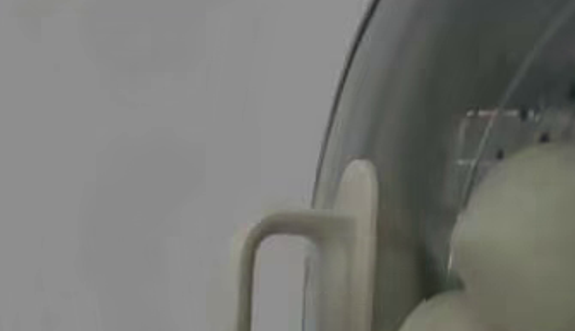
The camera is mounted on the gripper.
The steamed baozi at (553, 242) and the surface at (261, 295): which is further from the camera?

Seen from the camera, of the steamed baozi at (553, 242) and the surface at (261, 295) the further one is the surface at (261, 295).

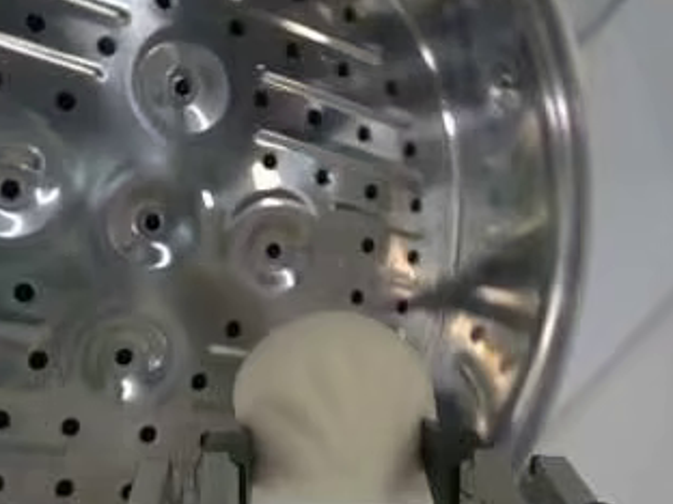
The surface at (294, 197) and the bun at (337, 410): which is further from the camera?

Seen from the camera, of the surface at (294, 197) and the bun at (337, 410) the further one is the surface at (294, 197).

